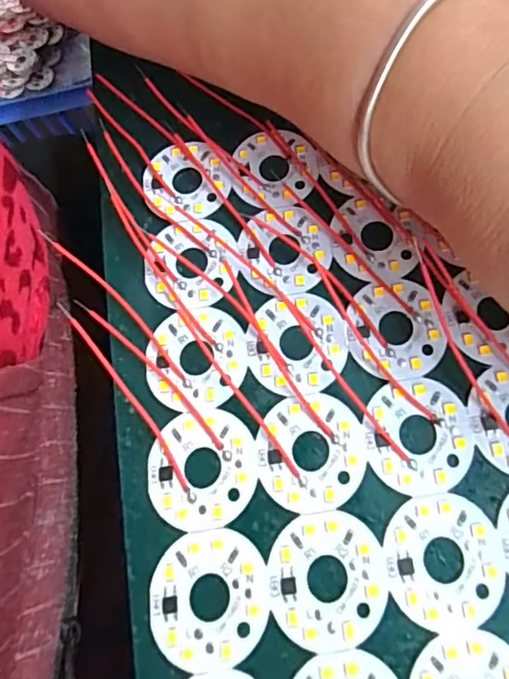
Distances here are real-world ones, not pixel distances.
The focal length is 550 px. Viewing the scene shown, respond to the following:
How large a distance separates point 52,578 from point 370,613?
0.121 m

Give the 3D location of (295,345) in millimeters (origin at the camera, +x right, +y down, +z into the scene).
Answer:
(14, 0, 175)

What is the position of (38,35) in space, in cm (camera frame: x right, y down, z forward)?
(-23.2, -32.9, 55.7)

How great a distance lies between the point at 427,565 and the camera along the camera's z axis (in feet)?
0.518

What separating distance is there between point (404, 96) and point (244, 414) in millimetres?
102

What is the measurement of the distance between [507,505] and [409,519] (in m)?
0.027

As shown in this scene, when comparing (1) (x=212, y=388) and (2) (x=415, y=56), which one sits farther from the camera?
(1) (x=212, y=388)

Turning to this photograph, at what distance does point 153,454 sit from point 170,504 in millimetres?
14

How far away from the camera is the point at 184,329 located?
180 mm

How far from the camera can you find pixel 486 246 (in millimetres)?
120

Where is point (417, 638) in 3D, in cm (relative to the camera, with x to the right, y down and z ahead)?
(4.2, 7.2, 15.5)

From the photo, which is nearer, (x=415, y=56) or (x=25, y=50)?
(x=415, y=56)

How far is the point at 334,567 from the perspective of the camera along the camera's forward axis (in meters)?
0.161

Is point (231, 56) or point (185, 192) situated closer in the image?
point (231, 56)

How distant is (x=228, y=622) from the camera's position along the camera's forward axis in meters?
0.162

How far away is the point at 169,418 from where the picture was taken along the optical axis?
17.5cm

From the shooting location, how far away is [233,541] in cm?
16.6

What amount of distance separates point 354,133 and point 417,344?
2.71 inches

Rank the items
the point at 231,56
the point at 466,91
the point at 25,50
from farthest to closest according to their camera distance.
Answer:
the point at 25,50 → the point at 231,56 → the point at 466,91

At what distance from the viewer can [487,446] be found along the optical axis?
0.160 meters

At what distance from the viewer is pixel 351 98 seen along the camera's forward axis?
0.127 m

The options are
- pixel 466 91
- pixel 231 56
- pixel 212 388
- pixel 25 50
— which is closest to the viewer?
pixel 466 91

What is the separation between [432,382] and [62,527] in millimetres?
147
